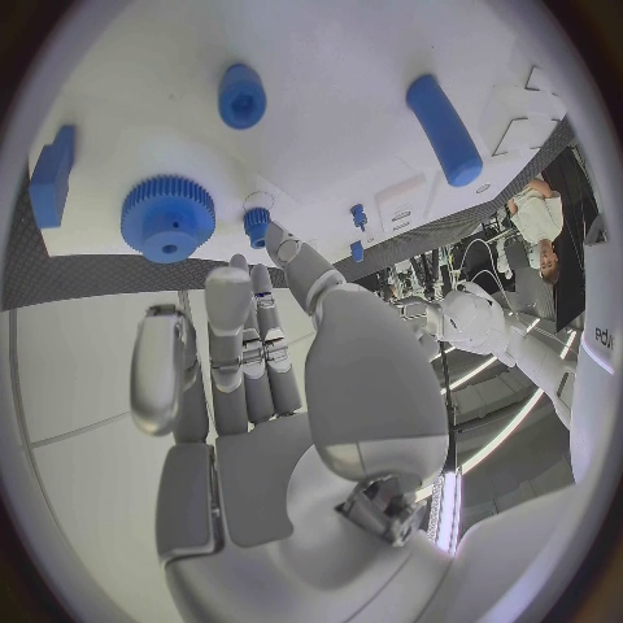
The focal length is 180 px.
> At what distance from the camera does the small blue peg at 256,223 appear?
Approximately 119 mm.
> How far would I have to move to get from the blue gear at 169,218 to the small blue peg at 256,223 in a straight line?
Approximately 60 mm.
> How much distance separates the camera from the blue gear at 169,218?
Approximately 74 mm.
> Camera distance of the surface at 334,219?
Approximately 180 mm.
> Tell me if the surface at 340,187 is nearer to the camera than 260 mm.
Yes.
